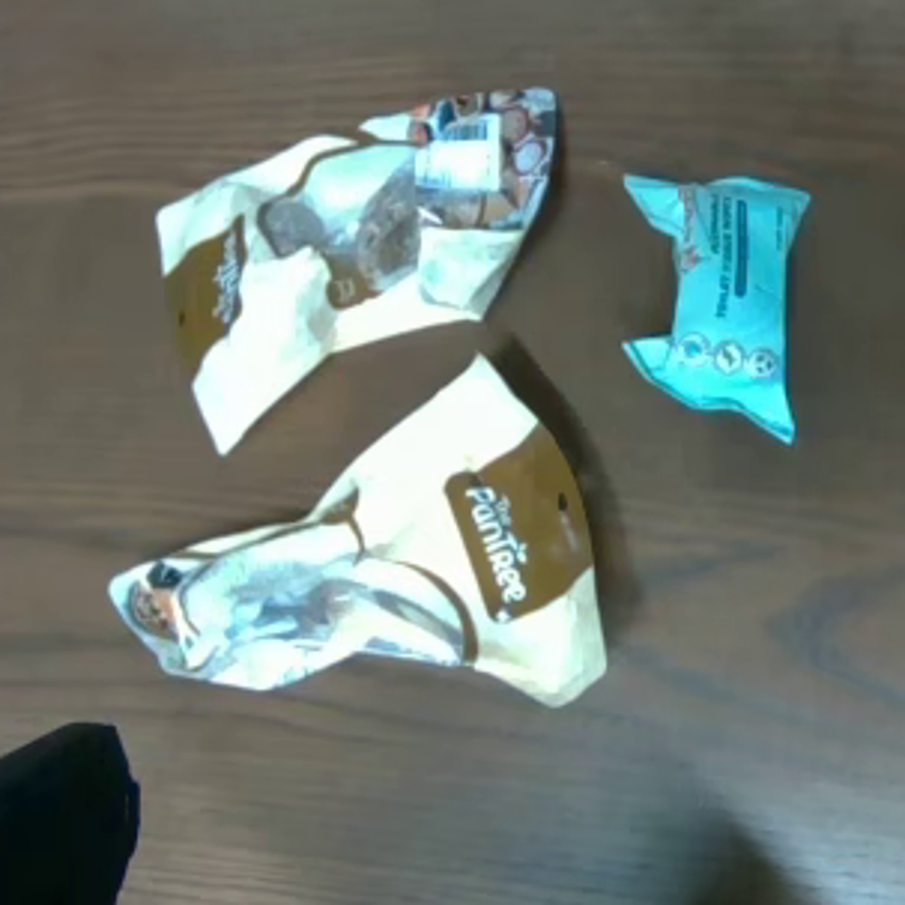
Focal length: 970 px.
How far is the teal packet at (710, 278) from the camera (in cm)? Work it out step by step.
Real span: about 10.2 cm
Opposite edges: (702, 411), (717, 185)
Span in the image = sqrt((717 - 702)^2 + (411 - 185)^2) = 226 px
Distance from the camera = focal length * real span / span in the image = 970 * 10.2 / 226 = 43.8 cm
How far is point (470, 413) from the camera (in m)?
0.432
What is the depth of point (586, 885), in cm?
40.6
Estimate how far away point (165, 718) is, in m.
0.459
